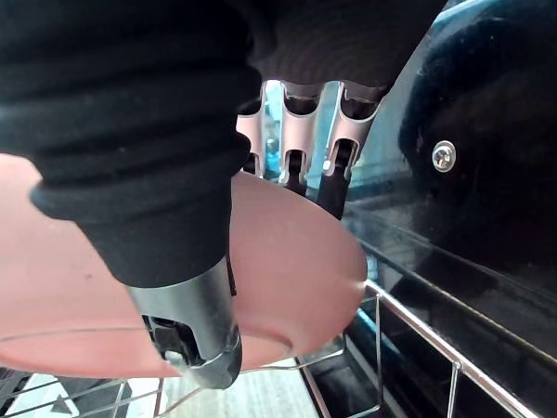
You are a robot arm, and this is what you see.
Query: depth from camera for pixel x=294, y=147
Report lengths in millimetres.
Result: It's 141 millimetres away.
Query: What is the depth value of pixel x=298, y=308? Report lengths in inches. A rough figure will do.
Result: The camera is 5 inches from pixel x=298, y=308.
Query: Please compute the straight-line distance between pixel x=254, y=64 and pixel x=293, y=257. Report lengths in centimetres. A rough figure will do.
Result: It comes to 6 centimetres.
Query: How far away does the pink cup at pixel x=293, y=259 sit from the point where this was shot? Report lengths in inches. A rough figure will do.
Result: Roughly 4 inches from the viewpoint.
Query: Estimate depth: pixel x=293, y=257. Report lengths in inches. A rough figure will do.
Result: 4 inches from the camera.
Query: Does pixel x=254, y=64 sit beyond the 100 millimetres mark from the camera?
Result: no
